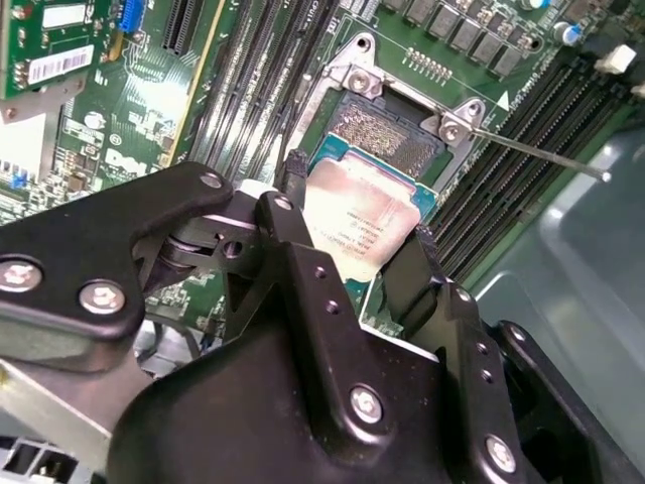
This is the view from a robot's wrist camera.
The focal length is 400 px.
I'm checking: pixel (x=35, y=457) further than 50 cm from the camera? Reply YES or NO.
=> NO
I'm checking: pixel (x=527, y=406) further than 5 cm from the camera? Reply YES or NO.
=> YES
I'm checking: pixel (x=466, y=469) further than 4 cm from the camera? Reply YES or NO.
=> YES
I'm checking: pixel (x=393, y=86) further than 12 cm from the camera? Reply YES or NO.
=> YES
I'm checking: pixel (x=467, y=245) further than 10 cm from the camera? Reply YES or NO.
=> YES
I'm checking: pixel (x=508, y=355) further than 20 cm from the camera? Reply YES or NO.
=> NO
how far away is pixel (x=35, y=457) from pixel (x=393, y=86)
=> approximately 26.6 cm
